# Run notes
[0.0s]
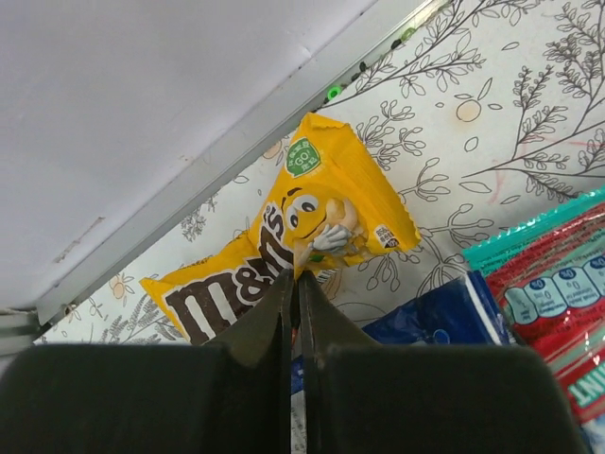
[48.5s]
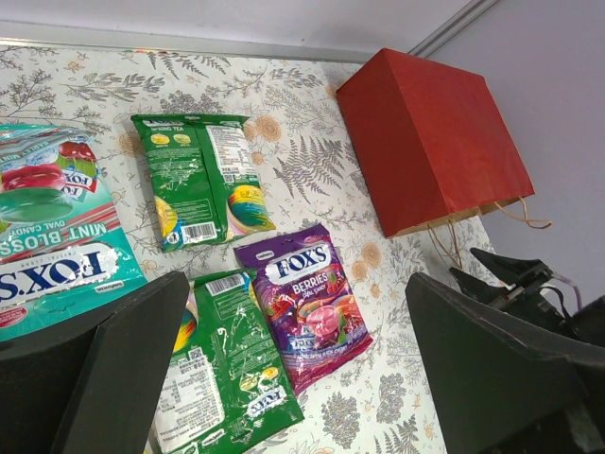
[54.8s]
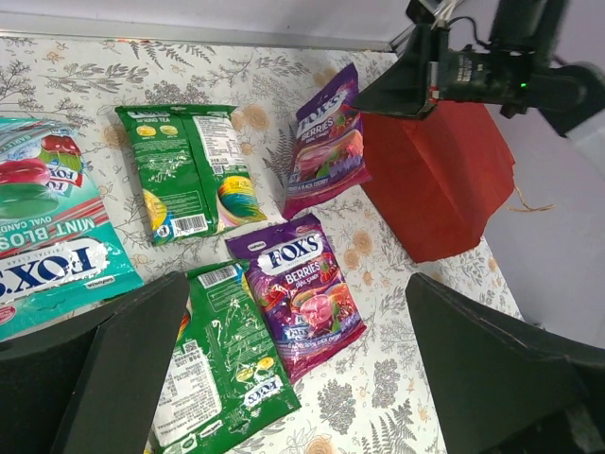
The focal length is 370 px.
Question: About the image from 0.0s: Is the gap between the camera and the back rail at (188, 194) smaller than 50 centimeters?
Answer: Yes

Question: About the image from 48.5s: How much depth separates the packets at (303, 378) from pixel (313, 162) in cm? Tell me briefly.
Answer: Pixel (313, 162) sits 14.1 centimeters further back.

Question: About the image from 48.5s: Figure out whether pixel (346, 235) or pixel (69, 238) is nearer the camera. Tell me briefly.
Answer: That would be pixel (69, 238).

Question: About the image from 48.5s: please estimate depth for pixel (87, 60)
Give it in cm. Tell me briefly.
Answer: Depth: 38.6 centimeters.

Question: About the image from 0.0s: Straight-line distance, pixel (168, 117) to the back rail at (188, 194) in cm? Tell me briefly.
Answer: My estimate is 4.7 centimeters.

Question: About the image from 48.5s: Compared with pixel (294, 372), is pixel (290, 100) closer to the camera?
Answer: No

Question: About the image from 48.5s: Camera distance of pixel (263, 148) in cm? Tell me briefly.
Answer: Roughly 49.6 centimeters from the viewpoint.

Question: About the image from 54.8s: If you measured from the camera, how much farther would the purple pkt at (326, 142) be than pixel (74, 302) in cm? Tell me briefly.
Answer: It's 15.4 centimeters deeper.

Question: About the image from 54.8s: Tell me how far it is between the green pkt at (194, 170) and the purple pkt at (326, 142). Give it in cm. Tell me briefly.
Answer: Roughly 16.4 centimeters.

